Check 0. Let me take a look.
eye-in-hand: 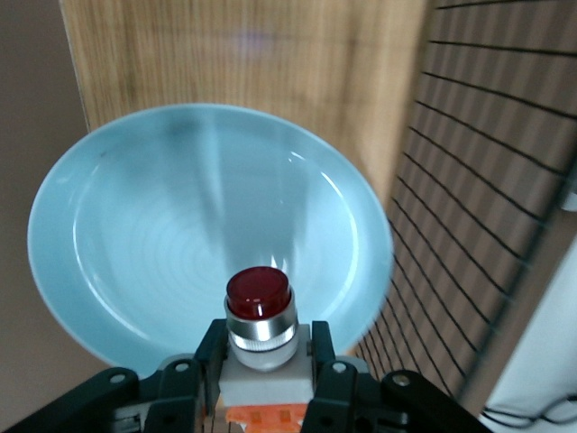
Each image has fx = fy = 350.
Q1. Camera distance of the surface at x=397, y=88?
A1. 16.7 cm

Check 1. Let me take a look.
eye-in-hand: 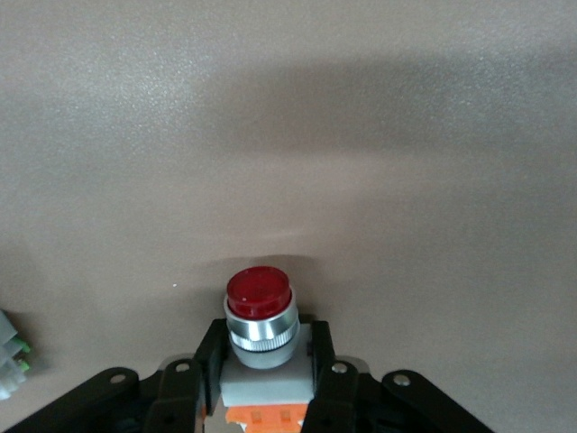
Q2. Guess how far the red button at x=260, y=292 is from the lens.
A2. 12.8 cm

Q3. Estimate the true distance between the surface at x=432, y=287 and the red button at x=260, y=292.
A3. 7.7 cm

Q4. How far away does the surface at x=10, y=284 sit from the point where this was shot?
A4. 15.3 cm

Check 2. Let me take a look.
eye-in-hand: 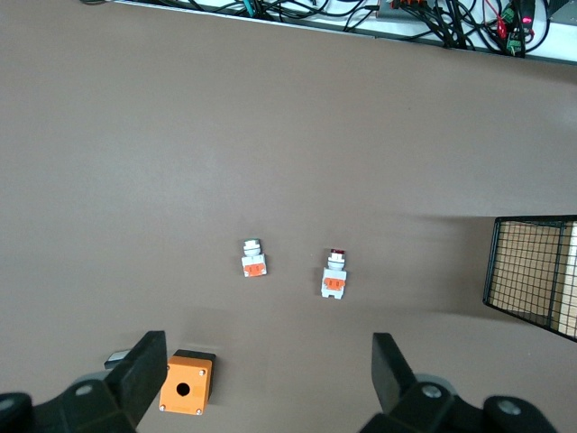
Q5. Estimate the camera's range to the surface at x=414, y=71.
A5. 61.5 cm

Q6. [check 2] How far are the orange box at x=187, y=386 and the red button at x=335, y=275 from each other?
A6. 30.3 cm

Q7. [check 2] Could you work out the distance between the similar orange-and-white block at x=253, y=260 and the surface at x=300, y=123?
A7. 25.1 cm

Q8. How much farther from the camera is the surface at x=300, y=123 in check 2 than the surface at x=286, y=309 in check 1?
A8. 48.8 cm

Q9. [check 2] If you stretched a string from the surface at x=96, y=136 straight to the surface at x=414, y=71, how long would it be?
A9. 57.3 cm

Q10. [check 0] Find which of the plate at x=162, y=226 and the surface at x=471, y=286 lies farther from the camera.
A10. The plate at x=162, y=226

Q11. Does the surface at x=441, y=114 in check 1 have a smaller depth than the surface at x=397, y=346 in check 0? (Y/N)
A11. Y

